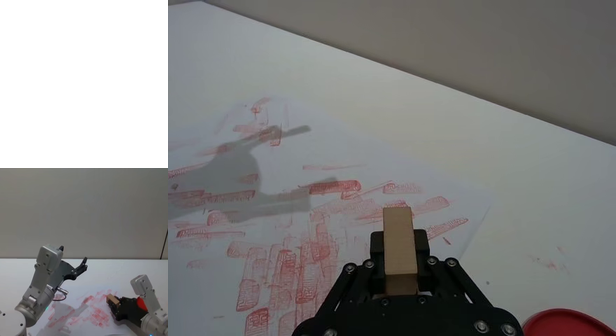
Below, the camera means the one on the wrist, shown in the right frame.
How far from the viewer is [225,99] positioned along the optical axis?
31.6cm

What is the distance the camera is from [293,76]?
14.28 inches

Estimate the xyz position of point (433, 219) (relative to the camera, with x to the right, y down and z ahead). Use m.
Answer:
(0.030, 0.039, 0.208)

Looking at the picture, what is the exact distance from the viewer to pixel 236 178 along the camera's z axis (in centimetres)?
23.0

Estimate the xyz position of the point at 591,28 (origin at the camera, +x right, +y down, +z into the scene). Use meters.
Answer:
(0.194, -0.138, 0.268)

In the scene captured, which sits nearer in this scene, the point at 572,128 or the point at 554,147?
the point at 554,147

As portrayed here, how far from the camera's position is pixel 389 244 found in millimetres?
150

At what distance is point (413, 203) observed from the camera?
0.716 feet

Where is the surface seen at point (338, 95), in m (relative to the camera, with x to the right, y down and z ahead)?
(-0.067, -0.089, 0.333)

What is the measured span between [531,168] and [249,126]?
28.0 centimetres

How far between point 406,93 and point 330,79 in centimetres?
10.3

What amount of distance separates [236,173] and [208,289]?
0.100 meters

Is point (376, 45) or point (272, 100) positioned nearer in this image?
point (272, 100)

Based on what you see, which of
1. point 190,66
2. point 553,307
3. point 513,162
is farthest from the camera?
point 190,66

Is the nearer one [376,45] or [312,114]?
[312,114]

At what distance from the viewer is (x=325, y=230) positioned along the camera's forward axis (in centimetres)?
19.7

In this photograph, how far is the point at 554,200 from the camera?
227mm

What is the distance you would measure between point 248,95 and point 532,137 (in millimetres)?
324

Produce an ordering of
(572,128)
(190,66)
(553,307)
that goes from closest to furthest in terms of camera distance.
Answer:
(553,307)
(572,128)
(190,66)

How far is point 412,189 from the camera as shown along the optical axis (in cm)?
22.8

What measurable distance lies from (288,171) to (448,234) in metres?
0.143

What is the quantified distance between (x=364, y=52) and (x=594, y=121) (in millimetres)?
323

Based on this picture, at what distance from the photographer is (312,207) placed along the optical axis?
0.694ft
